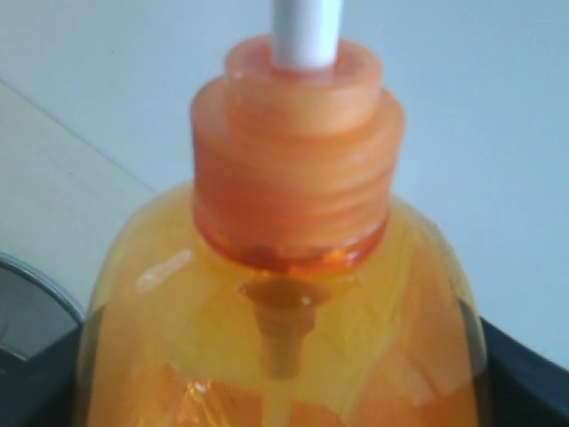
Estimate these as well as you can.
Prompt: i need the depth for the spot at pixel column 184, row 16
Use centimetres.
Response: 39.7 cm.

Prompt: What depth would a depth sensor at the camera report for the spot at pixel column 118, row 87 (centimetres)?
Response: 45.4 cm.

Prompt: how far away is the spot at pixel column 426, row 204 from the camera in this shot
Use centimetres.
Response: 38.2 cm.

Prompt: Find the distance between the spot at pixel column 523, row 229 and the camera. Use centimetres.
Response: 35.9 cm.

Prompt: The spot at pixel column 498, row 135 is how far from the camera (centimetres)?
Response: 33.8 cm.

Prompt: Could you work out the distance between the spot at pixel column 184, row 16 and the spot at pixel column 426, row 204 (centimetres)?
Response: 27.2 cm.

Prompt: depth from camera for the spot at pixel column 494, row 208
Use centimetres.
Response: 36.1 cm.

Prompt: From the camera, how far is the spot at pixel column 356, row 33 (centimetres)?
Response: 34.9 cm.

